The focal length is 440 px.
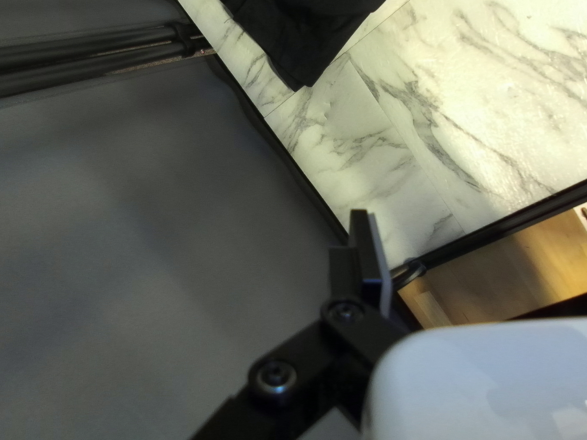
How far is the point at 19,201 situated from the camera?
0.382 metres

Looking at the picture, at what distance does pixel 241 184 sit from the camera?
1.975 ft

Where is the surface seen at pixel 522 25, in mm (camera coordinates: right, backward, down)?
(262, -507, -222)

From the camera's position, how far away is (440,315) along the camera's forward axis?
712mm

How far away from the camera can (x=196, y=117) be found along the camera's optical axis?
60.3 centimetres

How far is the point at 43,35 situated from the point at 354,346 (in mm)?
512

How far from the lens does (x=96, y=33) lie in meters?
0.529

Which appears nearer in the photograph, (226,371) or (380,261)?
(380,261)

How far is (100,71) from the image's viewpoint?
1.687 feet

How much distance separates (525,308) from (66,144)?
63.6cm

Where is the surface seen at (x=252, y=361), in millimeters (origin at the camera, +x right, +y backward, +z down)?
(-42, -464, 147)

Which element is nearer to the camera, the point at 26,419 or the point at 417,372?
the point at 417,372

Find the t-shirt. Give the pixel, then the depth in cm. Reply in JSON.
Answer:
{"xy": [303, 33], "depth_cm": 60.0}

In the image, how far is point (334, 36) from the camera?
0.585 m

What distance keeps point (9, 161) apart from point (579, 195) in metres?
0.622

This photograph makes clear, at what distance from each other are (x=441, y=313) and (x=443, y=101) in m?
0.335

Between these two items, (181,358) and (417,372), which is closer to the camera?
(417,372)

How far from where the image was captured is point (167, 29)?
0.632m
